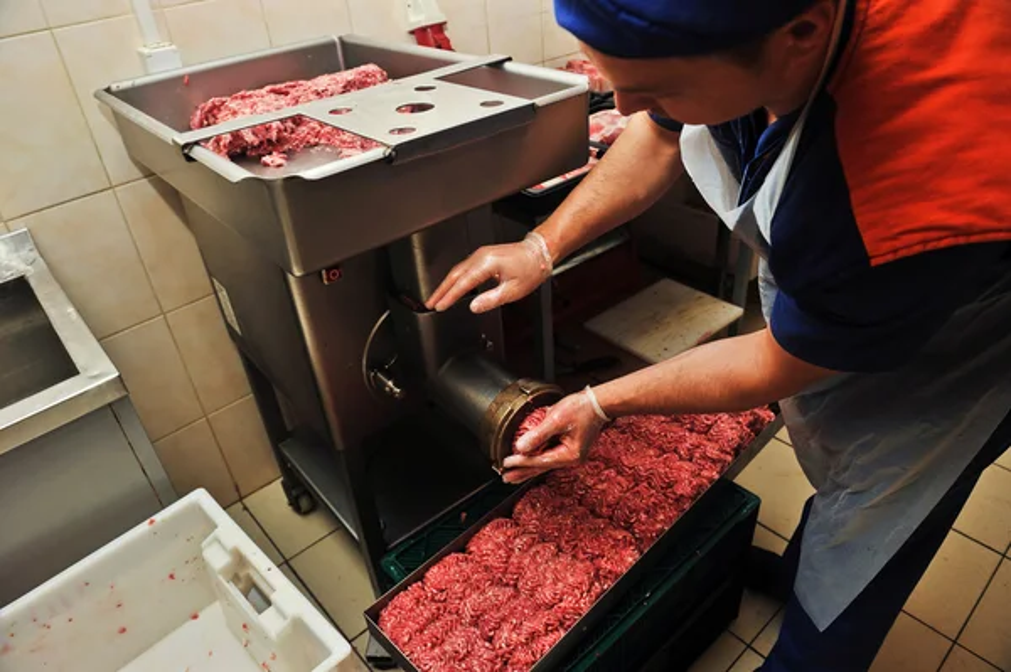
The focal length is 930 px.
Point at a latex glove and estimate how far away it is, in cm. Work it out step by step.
Pixel: (499, 268)
Edges: (425, 304), (550, 253)
Size in the image = √((550 - 425)² + (304 - 253)²) = 135 px
True size ≈ 20.6 cm
Distance = focal length × true size / size in the image = 930 × 20.6 / 135 = 141.9 cm
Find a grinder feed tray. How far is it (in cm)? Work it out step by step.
Pixel: (369, 191)
Edges: (130, 154), (585, 130)
Size in the image = √((585 - 130)² + (154 - 130)²) = 456 px
True size ≈ 63.7 cm
Distance = focal length × true size / size in the image = 930 × 63.7 / 456 = 129.9 cm
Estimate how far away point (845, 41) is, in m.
0.957
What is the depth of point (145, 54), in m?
1.552
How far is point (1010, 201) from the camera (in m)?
0.928
